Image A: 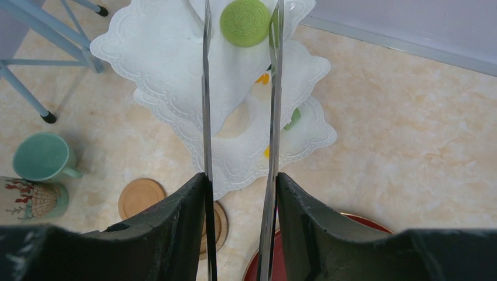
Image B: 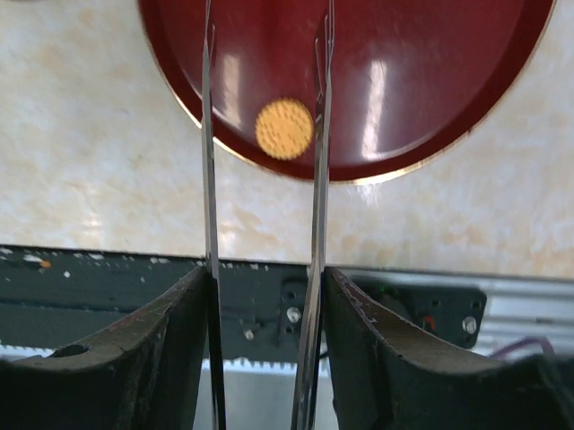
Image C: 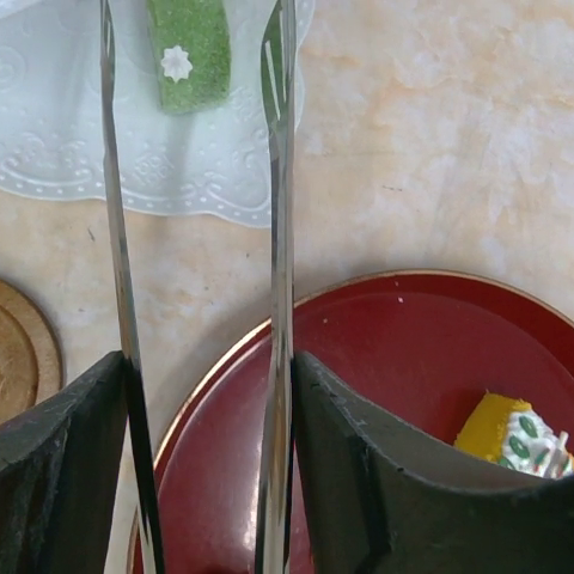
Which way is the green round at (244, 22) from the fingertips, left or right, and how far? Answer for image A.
Estimate: 1 mm to the right.
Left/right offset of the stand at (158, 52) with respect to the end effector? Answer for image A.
Maybe 76 mm to the left.
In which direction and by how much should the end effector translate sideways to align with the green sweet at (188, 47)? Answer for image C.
I'd say 12 mm to the left.
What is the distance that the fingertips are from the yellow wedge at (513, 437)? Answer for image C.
Close to 192 mm.
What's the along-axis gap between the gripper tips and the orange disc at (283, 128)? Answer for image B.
Around 183 mm forward.
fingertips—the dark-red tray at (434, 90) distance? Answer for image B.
Roughly 249 mm.
